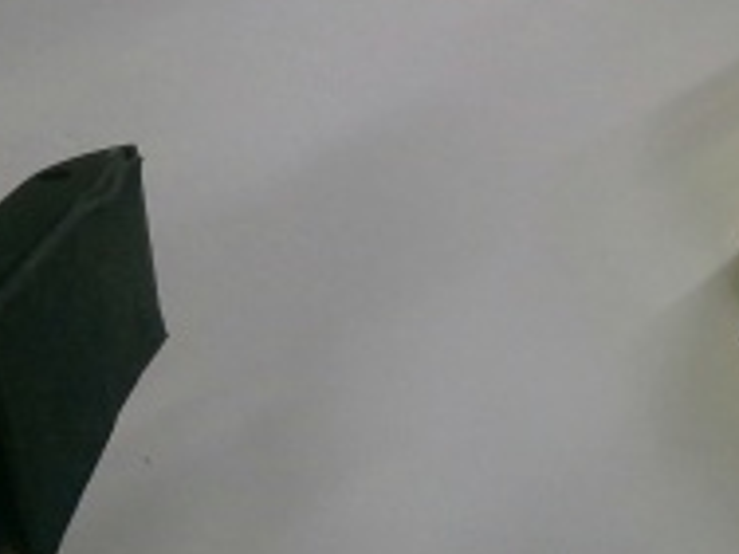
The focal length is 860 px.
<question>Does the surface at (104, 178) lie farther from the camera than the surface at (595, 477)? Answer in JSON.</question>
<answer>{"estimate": false}</answer>
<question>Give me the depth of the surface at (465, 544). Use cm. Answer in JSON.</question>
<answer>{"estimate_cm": 16.5}</answer>
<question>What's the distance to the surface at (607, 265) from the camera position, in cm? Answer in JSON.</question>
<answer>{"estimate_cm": 19.9}</answer>
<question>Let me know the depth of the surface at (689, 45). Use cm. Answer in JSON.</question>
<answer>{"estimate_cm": 23.4}</answer>
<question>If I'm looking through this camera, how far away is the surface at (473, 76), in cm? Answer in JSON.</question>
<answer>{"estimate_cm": 20.5}</answer>
